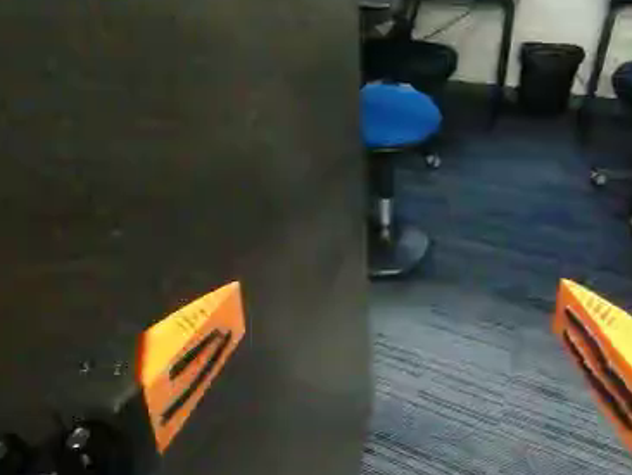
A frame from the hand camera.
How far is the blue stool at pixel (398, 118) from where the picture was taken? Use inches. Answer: 42.0 in or so.
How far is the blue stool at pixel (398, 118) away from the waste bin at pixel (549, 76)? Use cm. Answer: Somewhere around 173.2 cm.
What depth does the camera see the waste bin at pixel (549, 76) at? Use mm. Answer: Somewhere near 2173 mm.
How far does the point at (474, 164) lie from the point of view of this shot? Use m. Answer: The point at (474, 164) sits about 1.927 m away.
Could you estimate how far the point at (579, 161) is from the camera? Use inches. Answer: About 72.7 in from the camera.
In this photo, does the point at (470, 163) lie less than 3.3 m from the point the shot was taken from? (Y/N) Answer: Y
